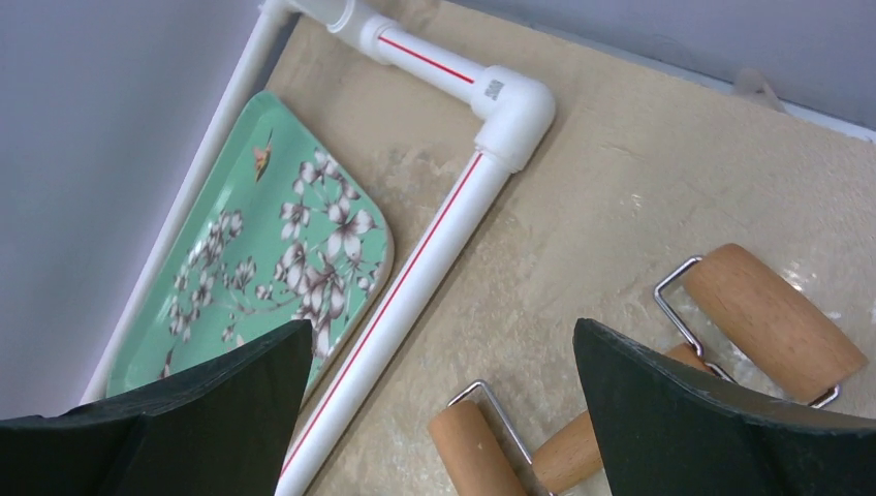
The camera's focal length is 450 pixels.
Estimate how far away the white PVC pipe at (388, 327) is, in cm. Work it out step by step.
Physical size ≈ 2.3 cm
Endpoints: (372, 317), (403, 337)
Size in the image = √((403 − 372)² + (337 − 317)²) = 37 px
Depth = focal length × physical size ÷ size in the image = 450 × 2.3 ÷ 37 = 28.0 cm
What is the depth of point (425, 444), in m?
0.277
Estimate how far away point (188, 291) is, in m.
0.510
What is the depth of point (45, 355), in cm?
55.4
